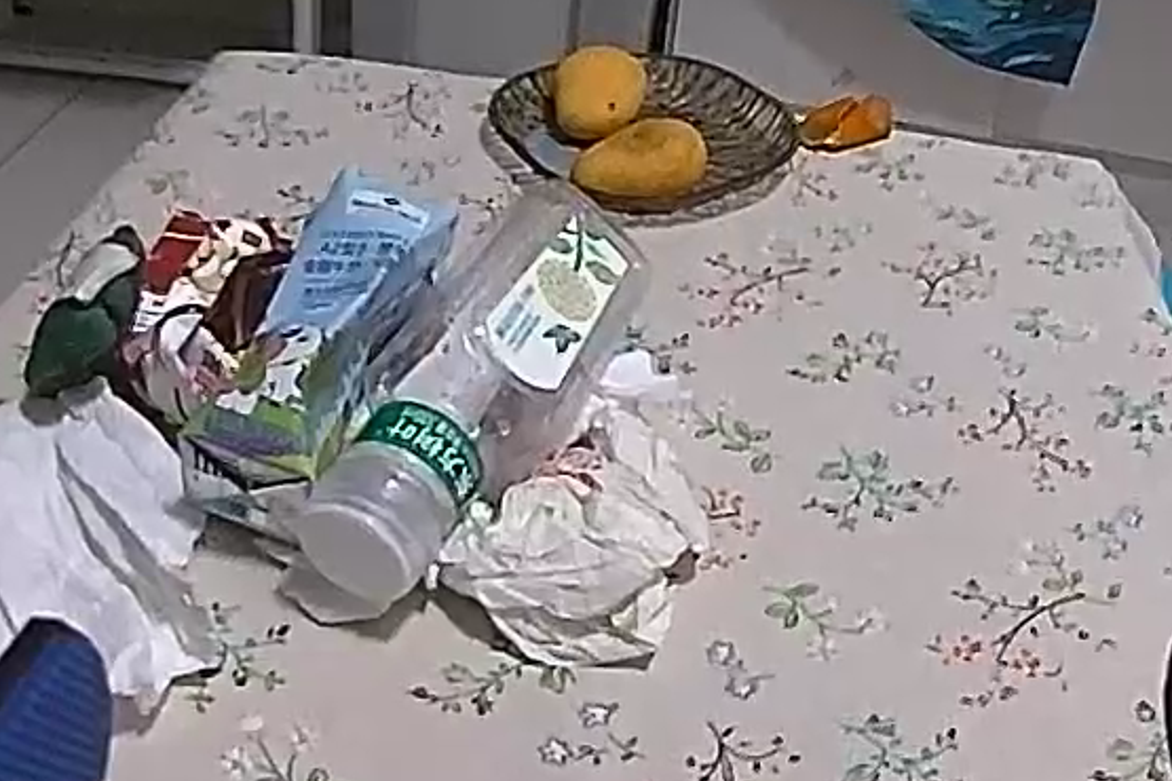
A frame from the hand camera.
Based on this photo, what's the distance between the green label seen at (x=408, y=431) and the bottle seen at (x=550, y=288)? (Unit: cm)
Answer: 7.2 centimetres
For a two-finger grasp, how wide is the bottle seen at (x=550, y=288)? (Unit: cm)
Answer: 4.8 centimetres
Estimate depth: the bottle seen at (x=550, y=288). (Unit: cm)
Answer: 40.7 centimetres
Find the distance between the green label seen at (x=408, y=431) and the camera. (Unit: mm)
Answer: 360 millimetres
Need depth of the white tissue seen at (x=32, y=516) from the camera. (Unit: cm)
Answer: 36.9 centimetres
